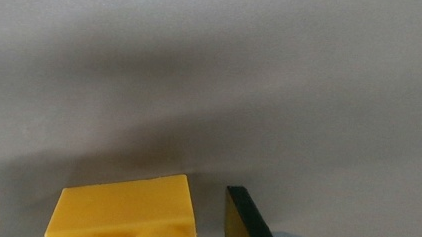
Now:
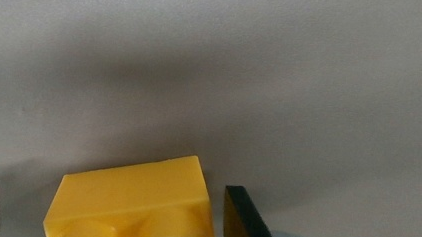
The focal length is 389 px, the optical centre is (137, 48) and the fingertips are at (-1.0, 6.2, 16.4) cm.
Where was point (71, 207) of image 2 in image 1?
[70, 220]
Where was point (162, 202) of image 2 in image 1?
[152, 220]
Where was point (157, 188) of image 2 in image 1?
[148, 206]
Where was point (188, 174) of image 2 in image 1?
[176, 194]
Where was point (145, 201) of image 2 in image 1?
[137, 218]
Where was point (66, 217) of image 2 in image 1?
[65, 230]
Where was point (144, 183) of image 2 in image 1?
[136, 200]
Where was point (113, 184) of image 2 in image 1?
[109, 200]
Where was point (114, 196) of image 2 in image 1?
[109, 211]
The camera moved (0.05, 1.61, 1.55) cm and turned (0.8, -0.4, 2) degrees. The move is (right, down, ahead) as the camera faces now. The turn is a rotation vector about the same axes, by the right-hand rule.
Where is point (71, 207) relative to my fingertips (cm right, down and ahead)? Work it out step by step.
Match in image 1: (70, 220)
Lens distortion: small
Without the rotation = (70, 220) rotated by (-0.8, 0.4, -2) degrees = (79, 229)
Shift in y = 229 - 207 = 22 px
Pixels from centre = 229 - 48 = 181 px
Depth = (focal length × move down - pixels from centre × move ahead) / shift = (389 × 1.61 - 181 × 1.55) / 22 = (626.29 - 280.55) / 22 = 345.74 / 22 = 15.7 cm
Right of the camera = (x - centre x) × depth / focal length = (71 - 137) × 15.7 / 389 = -2.7 cm
Down from the camera = (y - centre y) × depth / focal length = (207 - 48) × 15.7 / 389 = 6.4 cm
From the fingertips = (right, down, depth) - fingertips = (-2.7, 6.4, 15.7) - (-1.0, 6.2, 16.4) = (-1.7, 0.2, -0.7) cm
Would the fingertips close on that exact spot? yes
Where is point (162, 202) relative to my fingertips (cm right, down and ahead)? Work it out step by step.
Match in image 1: (152, 220)
Lens distortion: small
Without the rotation = (152, 220) rotated by (-0.8, 0.4, -2) degrees = (161, 226)
Shift in y = 226 - 202 = 24 px
Pixels from centre = 226 - 48 = 178 px
Depth = (focal length × move down - pixels from centre × move ahead) / shift = (389 × 1.61 - 178 × 1.55) / 24 = (626.29 - 275.9) / 24 = 350.39 / 24 = 14.6 cm
Right of the camera = (x - centre x) × depth / focal length = (162 - 137) × 14.6 / 389 = 0.9 cm
Down from the camera = (y - centre y) × depth / focal length = (202 - 48) × 14.6 / 389 = 5.8 cm
From the fingertips = (right, down, depth) - fingertips = (0.9, 5.8, 14.6) - (-1.0, 6.2, 16.4) = (1.9, -0.4, -1.8) cm
Would the fingertips close on that exact spot? maybe
